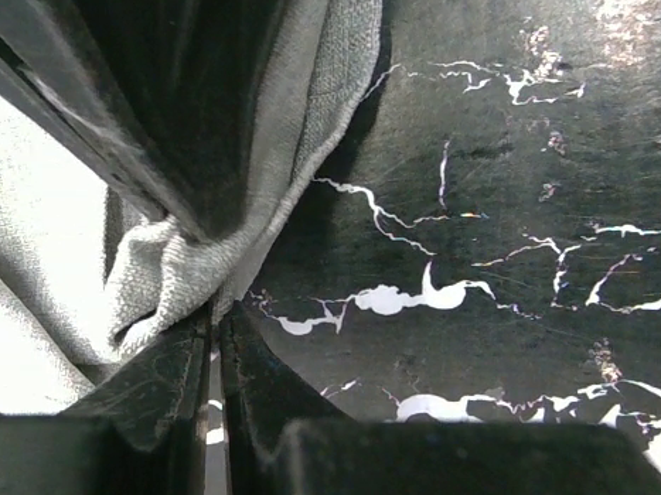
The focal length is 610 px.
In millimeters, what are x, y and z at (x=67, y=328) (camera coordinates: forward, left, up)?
(172, 78, -24)

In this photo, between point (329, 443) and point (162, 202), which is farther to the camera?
point (162, 202)

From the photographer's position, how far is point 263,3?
0.10 m

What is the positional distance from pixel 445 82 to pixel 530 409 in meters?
0.09

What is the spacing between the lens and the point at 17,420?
3.2cm

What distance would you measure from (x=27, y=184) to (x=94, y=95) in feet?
0.37

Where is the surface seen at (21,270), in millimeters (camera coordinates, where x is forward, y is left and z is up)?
(174, 93, -7)

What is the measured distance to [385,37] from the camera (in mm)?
155

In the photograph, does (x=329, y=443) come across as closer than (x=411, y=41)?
Yes

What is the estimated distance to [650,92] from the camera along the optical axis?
14.8cm

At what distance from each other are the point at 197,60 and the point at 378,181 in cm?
7.9

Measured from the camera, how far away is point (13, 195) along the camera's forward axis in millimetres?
172

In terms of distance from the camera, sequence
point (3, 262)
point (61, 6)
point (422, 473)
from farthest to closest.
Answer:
point (3, 262) > point (61, 6) > point (422, 473)

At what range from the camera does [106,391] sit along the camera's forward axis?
3.33 inches

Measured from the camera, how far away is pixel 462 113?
0.16 m

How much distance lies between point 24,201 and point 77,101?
0.11 meters

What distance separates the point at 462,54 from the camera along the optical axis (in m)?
0.15

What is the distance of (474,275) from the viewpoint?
16.6 cm

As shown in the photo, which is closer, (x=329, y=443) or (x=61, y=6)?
(x=329, y=443)

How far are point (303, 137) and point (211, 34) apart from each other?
0.202 ft

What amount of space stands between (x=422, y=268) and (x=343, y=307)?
2.5 cm

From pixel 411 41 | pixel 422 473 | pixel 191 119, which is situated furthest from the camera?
pixel 411 41

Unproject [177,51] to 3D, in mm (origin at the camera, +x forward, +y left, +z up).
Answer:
(88, 23, 29)
